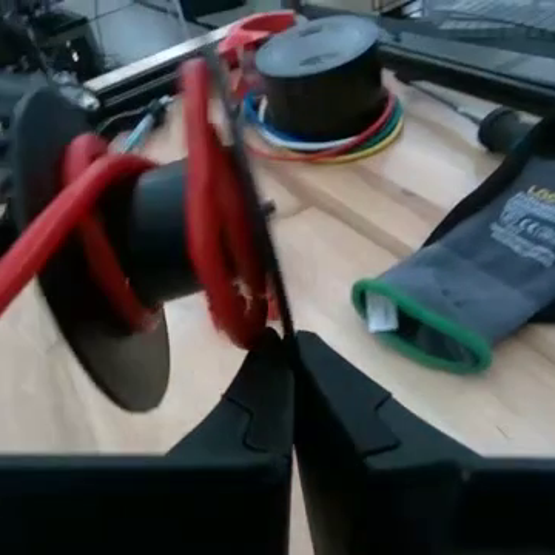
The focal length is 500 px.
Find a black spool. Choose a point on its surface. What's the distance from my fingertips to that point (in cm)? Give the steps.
Where the fingertips would meet: pixel (289, 357), depth ≈ 10.9 cm
Black spool: pixel (316, 60), depth ≈ 41.4 cm
Ahead = object depth − fingertip depth = 41.4 − 10.9 = 30.5 cm
Right of the fingertips ≈ 5.2 cm
Down from the fingertips ≈ -19.5 cm
Total distance = √(ahead² + right² + down²) = √(30.5² + 5.2² + (-19.5)²) = 36.6 cm
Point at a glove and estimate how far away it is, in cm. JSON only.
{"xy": [512, 262], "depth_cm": 27.9}
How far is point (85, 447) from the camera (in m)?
0.269
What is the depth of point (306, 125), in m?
0.431
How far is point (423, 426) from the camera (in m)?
0.066
